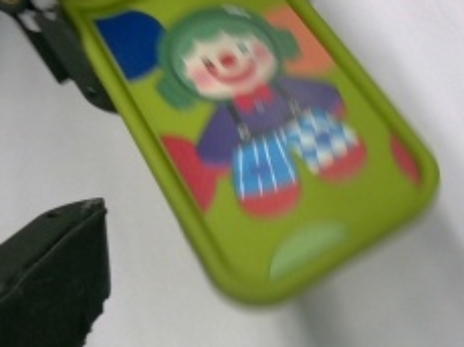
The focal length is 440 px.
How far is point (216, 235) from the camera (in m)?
0.118
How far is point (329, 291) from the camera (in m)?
0.192
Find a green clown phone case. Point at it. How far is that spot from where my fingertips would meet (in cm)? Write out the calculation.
Where the fingertips would meet: at (297, 217), depth ≈ 11.2 cm
Green clown phone case: at (289, 160), depth ≈ 12.7 cm
Ahead = object depth - fingertip depth = 12.7 - 11.2 = 1.5 cm
Right of the fingertips ≈ -0.1 cm
Down from the fingertips ≈ -1.5 cm
Straight-line distance = √(ahead² + right² + down²) = √(1.5² + (-0.1)² + (-1.5)²) = 2.1 cm
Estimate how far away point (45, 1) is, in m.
0.135
